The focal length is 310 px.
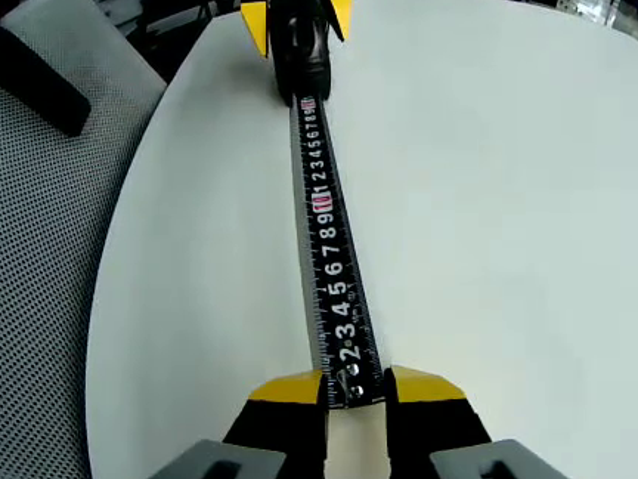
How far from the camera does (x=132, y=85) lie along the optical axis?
10.54 inches

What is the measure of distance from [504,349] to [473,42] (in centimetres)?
36.1

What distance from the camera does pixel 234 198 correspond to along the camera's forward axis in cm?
19.4

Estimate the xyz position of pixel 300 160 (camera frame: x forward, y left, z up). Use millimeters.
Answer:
(190, 12, 49)

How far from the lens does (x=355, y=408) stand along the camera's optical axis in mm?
118

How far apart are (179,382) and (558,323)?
0.20 meters

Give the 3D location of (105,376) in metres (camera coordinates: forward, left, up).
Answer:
(0.137, 0.125, -0.080)

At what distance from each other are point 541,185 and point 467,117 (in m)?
0.08

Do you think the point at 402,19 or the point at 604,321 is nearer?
the point at 604,321

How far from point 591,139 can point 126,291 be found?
0.38 meters

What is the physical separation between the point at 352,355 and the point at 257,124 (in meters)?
0.19

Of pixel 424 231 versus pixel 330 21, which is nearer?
pixel 424 231

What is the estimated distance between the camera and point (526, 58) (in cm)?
27.5

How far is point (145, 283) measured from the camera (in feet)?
0.55

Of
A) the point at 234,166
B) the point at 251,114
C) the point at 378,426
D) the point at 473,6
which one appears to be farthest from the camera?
the point at 473,6

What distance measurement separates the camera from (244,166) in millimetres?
209

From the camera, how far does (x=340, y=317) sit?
13.0cm

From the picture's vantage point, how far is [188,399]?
130 millimetres

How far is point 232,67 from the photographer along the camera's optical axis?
0.31m

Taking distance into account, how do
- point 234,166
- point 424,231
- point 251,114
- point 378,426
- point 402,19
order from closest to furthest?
point 378,426 → point 424,231 → point 234,166 → point 251,114 → point 402,19

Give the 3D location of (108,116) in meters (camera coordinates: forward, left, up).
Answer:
(0.239, 0.210, 0.116)

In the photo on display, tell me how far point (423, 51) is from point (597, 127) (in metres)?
0.20

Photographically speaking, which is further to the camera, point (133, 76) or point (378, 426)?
point (133, 76)
